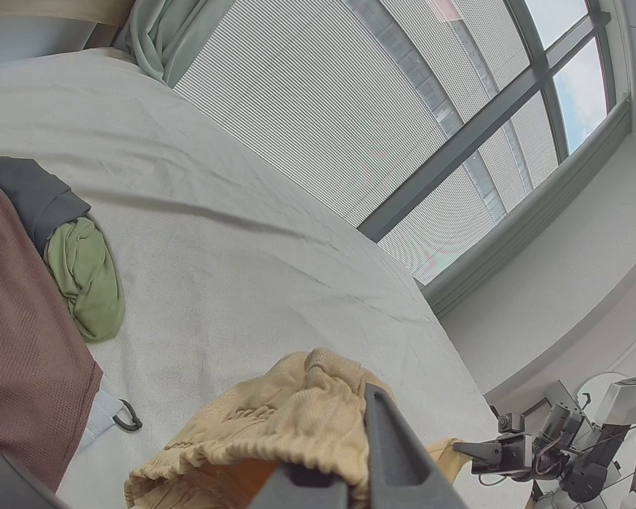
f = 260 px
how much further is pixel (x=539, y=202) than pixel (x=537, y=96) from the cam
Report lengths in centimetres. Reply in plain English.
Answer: Roughly 34 centimeters farther from the camera.
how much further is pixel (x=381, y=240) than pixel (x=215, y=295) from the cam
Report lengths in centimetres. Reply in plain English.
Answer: Roughly 117 centimeters farther from the camera.
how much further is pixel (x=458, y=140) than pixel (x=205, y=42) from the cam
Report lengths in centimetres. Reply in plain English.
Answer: Roughly 49 centimeters farther from the camera.
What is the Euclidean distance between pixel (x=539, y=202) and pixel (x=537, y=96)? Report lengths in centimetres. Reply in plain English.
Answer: Looks like 77 centimeters.
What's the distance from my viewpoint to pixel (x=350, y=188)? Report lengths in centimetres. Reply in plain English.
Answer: Pixel (x=350, y=188) sits about 141 centimeters away.
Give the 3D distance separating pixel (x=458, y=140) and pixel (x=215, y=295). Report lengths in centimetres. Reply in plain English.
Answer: Looks like 152 centimeters.
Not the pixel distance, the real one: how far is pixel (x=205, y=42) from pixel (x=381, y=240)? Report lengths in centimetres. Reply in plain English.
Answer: roughly 136 centimeters
